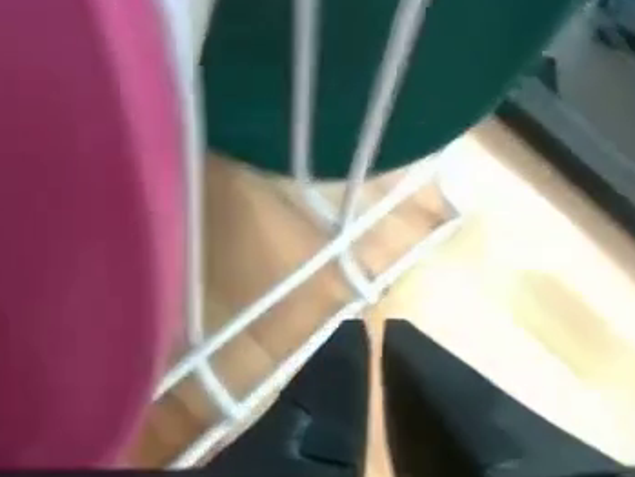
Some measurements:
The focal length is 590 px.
> The point at (x=479, y=181) or the point at (x=435, y=101): which one is nearer the camera?
point at (x=435, y=101)
> From where this photo was taken, how far away is the point at (x=446, y=173) (inches)? Leave out the unit.
11.5
> Could you check if the point at (x=488, y=345) is closer to the camera than 8 inches? Yes or no?
no
